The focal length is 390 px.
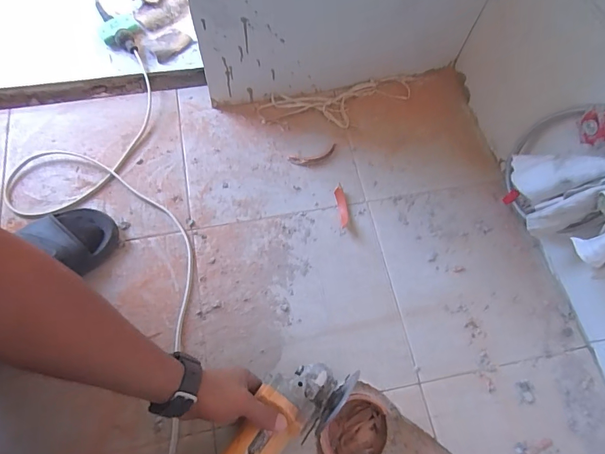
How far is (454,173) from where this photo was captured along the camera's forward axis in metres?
0.744

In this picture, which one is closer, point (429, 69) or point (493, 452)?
point (493, 452)

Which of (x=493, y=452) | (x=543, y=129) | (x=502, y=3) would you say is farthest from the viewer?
(x=502, y=3)

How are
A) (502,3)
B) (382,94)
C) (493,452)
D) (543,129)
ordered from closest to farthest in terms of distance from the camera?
(493,452)
(543,129)
(502,3)
(382,94)

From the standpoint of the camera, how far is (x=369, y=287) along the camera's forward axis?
629 mm

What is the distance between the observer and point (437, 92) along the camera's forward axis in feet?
2.658

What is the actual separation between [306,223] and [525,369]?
408 millimetres

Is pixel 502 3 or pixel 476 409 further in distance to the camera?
pixel 502 3

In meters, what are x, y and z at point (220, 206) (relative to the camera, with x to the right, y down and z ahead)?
(-0.141, -0.036, 0.675)

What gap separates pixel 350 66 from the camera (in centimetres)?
76.1

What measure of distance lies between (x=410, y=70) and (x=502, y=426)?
2.146 ft

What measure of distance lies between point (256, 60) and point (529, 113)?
500 mm

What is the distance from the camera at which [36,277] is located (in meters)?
0.312

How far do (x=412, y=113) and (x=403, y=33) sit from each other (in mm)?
150

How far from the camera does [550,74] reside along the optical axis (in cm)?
68.7

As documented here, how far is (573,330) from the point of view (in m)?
0.632

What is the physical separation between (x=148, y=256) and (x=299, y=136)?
346 mm

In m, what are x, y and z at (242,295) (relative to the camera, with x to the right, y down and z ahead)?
(-0.094, 0.108, 0.614)

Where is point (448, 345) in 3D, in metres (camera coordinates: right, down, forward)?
(0.224, 0.183, 0.605)

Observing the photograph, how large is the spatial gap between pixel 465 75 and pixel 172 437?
0.831 meters

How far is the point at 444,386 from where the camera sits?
1.908ft

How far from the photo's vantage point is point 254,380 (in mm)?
517

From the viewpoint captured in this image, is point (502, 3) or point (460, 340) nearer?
point (460, 340)
